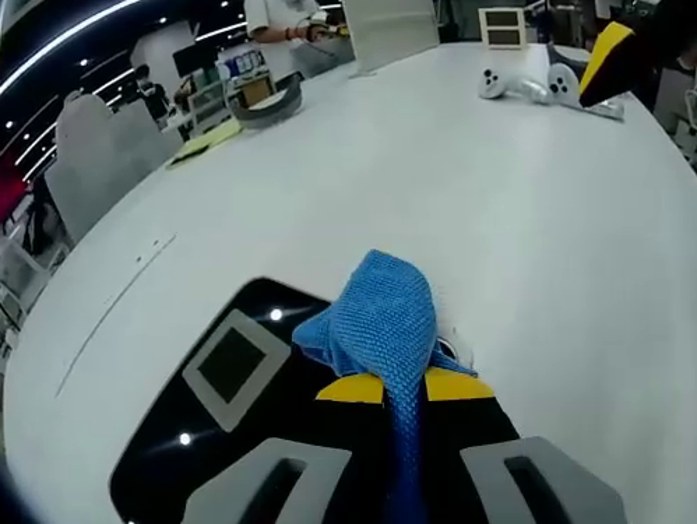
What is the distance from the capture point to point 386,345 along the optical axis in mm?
106

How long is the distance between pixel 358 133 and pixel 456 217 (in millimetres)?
247

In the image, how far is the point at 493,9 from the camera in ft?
2.37

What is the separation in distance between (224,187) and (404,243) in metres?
0.31

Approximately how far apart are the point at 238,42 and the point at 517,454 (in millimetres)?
6611

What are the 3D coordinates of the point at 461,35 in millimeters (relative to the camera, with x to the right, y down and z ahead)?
(651, -1424, 1351)

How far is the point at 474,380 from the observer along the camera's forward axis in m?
0.09

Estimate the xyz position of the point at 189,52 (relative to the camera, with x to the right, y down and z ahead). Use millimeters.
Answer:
(-2344, -2710, 2830)

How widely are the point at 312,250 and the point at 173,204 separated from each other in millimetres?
353

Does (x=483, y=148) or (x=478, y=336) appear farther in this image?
(x=483, y=148)

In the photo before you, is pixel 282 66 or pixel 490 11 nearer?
pixel 490 11

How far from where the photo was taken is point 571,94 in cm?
27.5

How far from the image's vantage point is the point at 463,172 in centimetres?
24.4

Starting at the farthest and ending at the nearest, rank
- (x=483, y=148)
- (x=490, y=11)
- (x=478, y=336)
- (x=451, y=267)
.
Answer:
(x=490, y=11), (x=483, y=148), (x=451, y=267), (x=478, y=336)

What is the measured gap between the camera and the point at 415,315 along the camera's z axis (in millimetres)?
115

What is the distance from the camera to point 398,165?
28.6 cm

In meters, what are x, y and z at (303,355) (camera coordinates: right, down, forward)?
(-0.026, 0.051, 0.157)

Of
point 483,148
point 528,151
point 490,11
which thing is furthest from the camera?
point 490,11

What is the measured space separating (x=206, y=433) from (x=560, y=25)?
245.10 inches

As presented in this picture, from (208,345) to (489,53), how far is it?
1124 millimetres

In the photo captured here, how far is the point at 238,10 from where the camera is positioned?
4.16 meters

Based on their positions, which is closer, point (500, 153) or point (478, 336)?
point (478, 336)

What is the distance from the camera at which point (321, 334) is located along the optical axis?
0.14 metres
